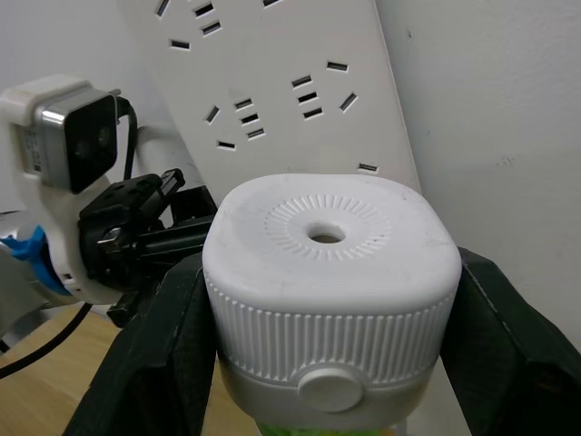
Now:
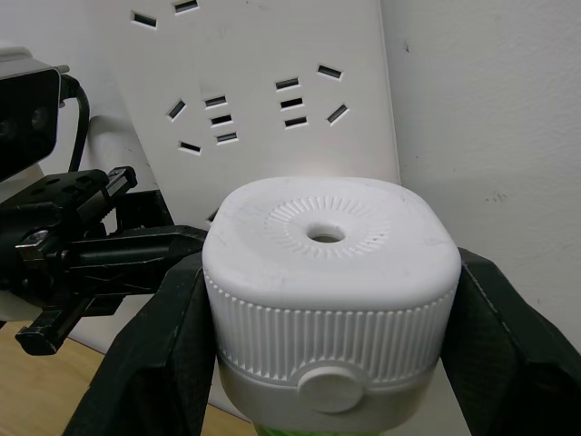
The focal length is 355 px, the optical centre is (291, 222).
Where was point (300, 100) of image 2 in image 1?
[314, 94]
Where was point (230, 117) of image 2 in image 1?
[256, 116]
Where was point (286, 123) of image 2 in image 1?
[304, 115]
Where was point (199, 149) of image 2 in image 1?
[234, 146]
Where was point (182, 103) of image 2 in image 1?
[216, 108]
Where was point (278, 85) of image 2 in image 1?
[294, 84]
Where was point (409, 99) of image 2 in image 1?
[416, 80]
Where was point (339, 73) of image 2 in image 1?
[345, 66]
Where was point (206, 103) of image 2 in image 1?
[236, 106]
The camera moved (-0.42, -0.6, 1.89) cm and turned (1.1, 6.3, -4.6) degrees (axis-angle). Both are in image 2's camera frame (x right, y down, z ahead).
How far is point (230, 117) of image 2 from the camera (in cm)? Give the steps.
Match in image 1: (256, 116)
Lens distortion: small
Corrected for the turn = (256, 116) rotated by (-1.1, -6.3, 4.6) degrees = (225, 118)
Shift in x = 225 - 230 = -5 px, too small to triangulate
Depth by eye ≈ 11.8 cm
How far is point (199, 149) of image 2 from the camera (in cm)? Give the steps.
Match in image 1: (234, 146)
Lens distortion: small
Corrected for the turn = (234, 146) rotated by (-1.1, -6.3, 4.6) degrees = (200, 145)
Shift in y = 145 - 149 = -4 px, too small to triangulate
Depth by eye ≈ 12.8 cm
